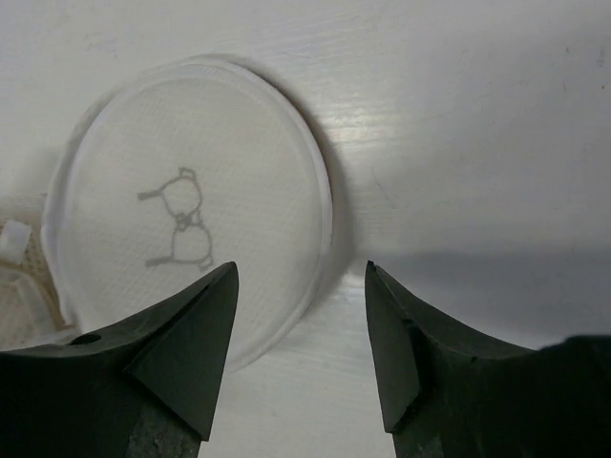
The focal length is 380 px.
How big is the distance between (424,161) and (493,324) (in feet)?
0.254

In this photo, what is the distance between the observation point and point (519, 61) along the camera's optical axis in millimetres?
143

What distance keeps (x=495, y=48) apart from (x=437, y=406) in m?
0.139

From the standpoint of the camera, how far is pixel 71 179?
228 mm

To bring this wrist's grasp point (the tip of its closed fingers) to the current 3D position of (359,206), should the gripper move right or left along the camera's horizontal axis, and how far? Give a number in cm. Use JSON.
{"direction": "right", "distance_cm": 2.7}

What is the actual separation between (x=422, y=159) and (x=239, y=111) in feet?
0.319

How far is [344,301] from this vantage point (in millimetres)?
190

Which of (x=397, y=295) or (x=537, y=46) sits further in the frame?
(x=537, y=46)

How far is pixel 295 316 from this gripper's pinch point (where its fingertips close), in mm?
62

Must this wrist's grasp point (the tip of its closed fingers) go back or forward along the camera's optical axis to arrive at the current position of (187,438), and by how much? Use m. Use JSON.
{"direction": "back", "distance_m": 0.056}

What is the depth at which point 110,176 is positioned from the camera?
227mm

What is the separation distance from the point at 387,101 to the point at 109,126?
0.172m

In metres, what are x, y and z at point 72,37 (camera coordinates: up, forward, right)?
(0.121, 0.236, -0.154)

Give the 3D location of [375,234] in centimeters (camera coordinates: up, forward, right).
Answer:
(-0.3, 17.8, 2.9)

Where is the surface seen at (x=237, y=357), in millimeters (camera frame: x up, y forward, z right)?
(-77, 222, -45)

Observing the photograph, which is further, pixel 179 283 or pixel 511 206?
pixel 179 283

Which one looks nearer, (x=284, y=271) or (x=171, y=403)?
(x=171, y=403)

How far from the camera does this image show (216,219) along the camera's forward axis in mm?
214

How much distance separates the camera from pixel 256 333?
216 mm

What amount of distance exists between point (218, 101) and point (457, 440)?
18.8cm

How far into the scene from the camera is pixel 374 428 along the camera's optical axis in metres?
0.196

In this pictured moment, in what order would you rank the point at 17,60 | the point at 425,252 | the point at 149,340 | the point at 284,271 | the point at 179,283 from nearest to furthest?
the point at 149,340
the point at 425,252
the point at 284,271
the point at 179,283
the point at 17,60

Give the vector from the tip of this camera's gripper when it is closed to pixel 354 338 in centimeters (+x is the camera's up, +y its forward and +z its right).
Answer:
(-3.8, 4.2, 2.6)

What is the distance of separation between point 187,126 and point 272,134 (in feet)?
0.181

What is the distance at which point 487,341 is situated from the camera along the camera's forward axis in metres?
0.076

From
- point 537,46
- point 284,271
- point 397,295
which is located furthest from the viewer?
point 284,271

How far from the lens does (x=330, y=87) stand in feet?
0.572
